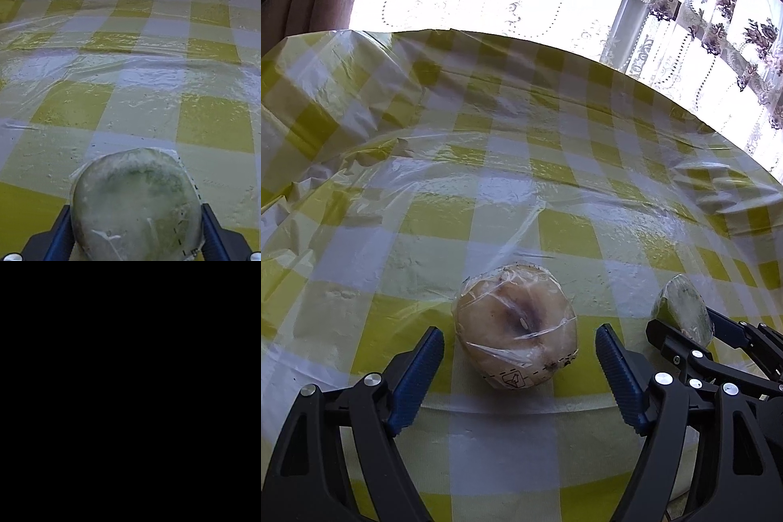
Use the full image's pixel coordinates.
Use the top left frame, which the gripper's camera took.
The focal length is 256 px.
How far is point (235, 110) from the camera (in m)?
0.193
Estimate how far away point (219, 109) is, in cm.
19.4
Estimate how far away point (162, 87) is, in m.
0.213
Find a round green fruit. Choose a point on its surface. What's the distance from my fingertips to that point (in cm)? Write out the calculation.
Where the fingertips would meet: pixel (139, 218), depth ≈ 12.9 cm
Round green fruit: pixel (137, 219), depth ≈ 10.1 cm
Forward = object depth - fingertip depth = 10.1 - 12.9 = -2.8 cm
Right of the fingertips ≈ -0.1 cm
Down from the fingertips ≈ -0.7 cm
Distance = sqrt(forward^2 + right^2 + down^2) = sqrt((-2.8)^2 + (-0.1)^2 + (-0.7)^2) = 2.9 cm
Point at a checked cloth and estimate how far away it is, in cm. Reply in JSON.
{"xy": [221, 62], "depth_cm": 24.0}
